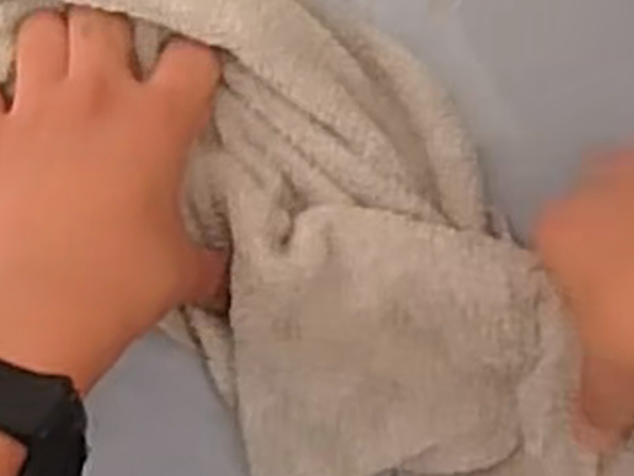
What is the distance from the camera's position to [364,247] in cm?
50.6

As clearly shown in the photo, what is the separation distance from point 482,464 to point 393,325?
71 mm

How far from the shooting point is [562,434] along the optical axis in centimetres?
51.4

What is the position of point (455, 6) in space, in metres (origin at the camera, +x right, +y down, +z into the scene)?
(0.058, -0.097, 0.536)

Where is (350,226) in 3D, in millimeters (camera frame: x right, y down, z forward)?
(13, -5, 517)

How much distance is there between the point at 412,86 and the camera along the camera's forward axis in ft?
1.689

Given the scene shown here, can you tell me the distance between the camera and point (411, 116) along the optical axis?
517mm

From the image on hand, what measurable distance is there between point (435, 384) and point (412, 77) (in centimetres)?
12.4

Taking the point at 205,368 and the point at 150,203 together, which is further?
the point at 205,368

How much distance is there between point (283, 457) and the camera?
52.4 cm

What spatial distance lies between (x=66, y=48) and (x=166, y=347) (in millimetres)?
129

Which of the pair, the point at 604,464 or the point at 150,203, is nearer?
the point at 150,203

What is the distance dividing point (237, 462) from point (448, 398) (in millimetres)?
92

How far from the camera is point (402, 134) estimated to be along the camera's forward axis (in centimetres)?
52.6

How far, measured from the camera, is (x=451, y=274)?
1.654 feet

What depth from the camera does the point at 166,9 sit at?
48.0 centimetres

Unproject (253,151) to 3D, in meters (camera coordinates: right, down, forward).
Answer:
(-0.026, -0.035, 0.517)

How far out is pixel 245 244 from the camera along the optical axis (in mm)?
496

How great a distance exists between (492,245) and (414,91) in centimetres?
6.9

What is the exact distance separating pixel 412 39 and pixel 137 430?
0.655 feet

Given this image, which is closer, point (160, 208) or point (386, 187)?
point (160, 208)
